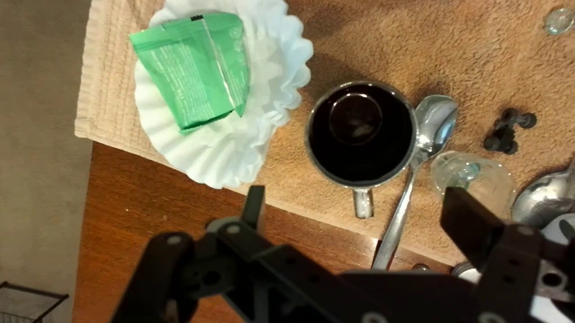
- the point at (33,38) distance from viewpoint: 114 cm
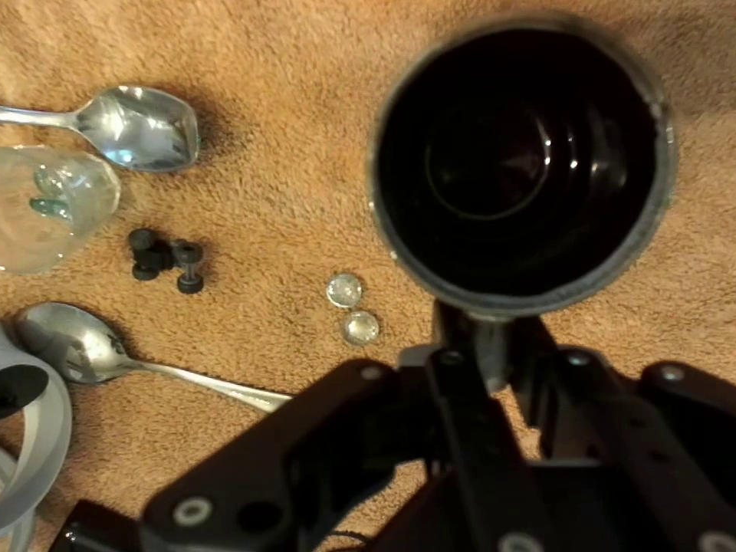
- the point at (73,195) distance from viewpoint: 24 cm
